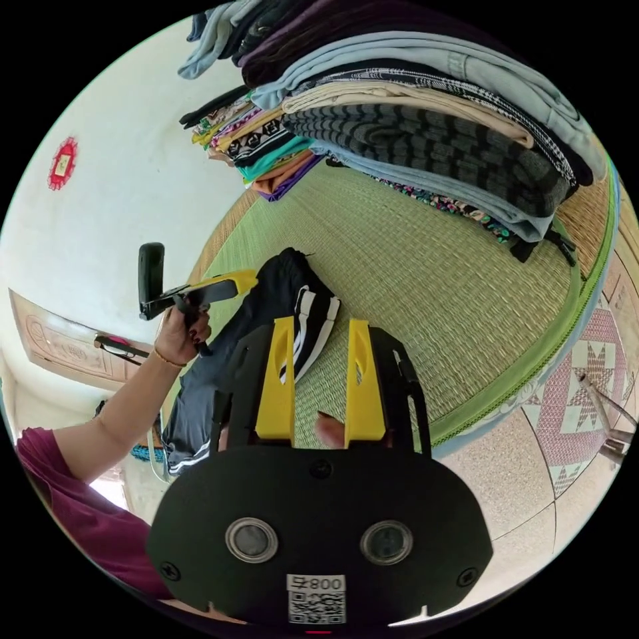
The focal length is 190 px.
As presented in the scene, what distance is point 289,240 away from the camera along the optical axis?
409mm

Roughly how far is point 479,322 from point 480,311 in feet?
0.04

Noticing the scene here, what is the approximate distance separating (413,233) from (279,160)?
485mm

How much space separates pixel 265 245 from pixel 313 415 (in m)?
0.45

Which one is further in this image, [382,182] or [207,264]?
[207,264]

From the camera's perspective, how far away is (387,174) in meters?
0.22

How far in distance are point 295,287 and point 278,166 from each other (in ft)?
1.52

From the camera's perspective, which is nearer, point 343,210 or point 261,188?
point 343,210

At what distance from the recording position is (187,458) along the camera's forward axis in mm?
450

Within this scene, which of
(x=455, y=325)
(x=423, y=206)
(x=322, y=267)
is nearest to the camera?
(x=455, y=325)

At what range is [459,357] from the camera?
15.6 cm

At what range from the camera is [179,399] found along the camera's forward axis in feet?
1.99

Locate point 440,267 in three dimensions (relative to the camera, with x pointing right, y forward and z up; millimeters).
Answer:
(141, 191, 66)

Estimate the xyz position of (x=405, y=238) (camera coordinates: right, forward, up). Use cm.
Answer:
(11.6, 22.9, 11.7)

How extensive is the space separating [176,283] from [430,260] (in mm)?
1412

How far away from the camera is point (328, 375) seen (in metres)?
0.25

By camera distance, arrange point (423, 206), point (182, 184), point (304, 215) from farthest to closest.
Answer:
1. point (182, 184)
2. point (304, 215)
3. point (423, 206)

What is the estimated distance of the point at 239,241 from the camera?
63.0 centimetres

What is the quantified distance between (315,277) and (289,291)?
1.88 inches

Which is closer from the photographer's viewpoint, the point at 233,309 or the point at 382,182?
the point at 382,182

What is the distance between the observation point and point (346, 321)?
0.26 meters

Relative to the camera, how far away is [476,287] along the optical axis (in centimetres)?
15.9

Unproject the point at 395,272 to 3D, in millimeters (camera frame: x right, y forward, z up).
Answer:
(96, 227, 66)
